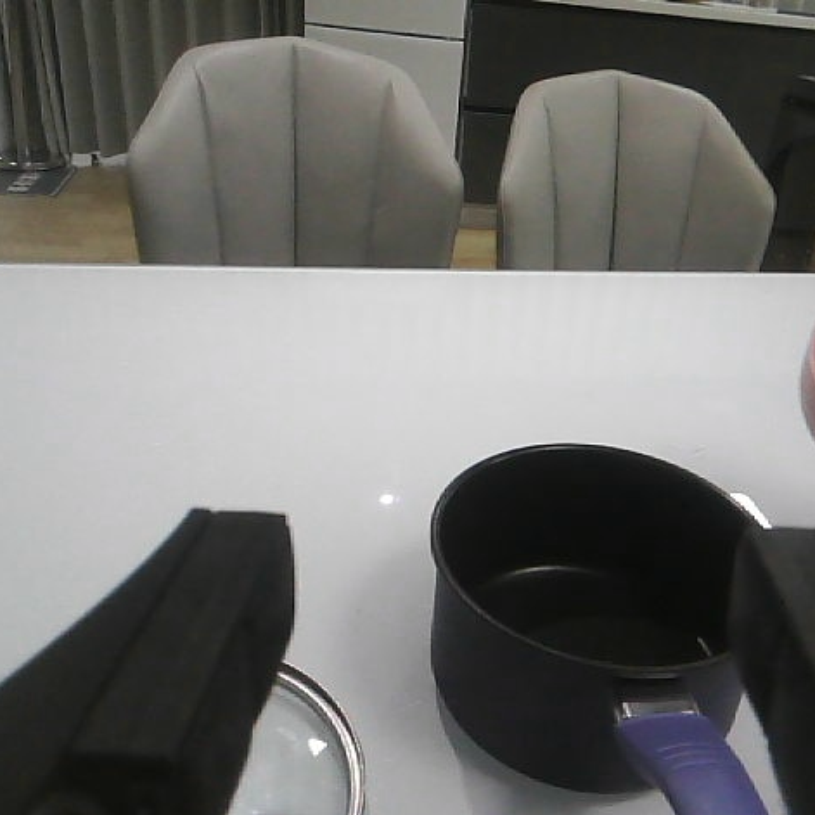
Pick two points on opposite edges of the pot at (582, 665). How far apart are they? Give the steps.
True span ≈ 17.0 cm
Edges: (601, 447), (601, 791)
Apparent span = 791 - 447 = 344 px
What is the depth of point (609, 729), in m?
0.350
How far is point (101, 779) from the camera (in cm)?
6.8
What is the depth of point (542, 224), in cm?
134.9
